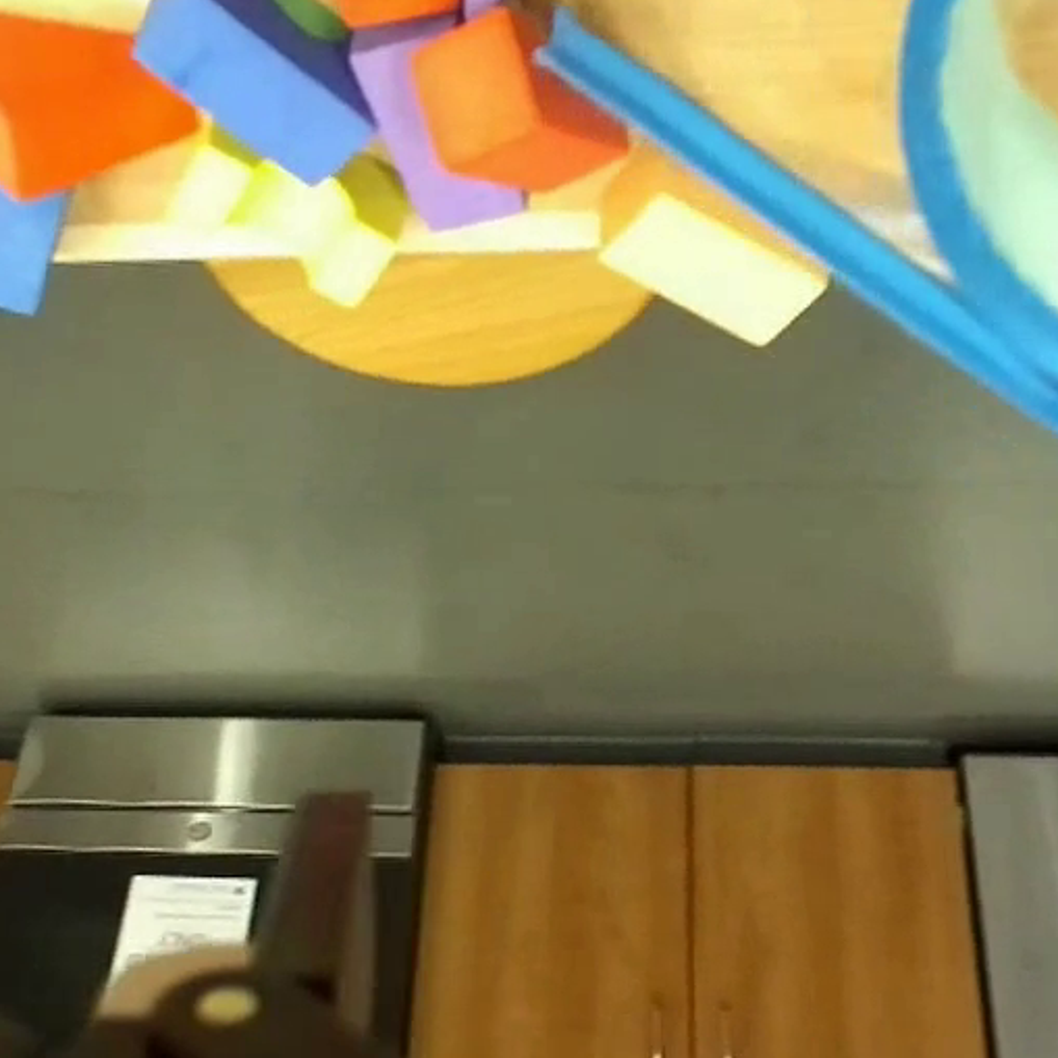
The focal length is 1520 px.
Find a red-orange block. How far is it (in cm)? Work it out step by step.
Position in the image: (36, 88)
Endpoints: (23, 199), (52, 22)
Span in pixels = sqrt((52 - 23)^2 + (199 - 22)^2) = 179 px
Actual span ≈ 6.2 cm
Depth = focal length * actual span / span in pixels = 1520 * 6.2 / 179 = 52.6 cm
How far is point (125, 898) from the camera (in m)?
2.440
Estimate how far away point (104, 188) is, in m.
0.570
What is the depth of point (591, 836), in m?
2.464
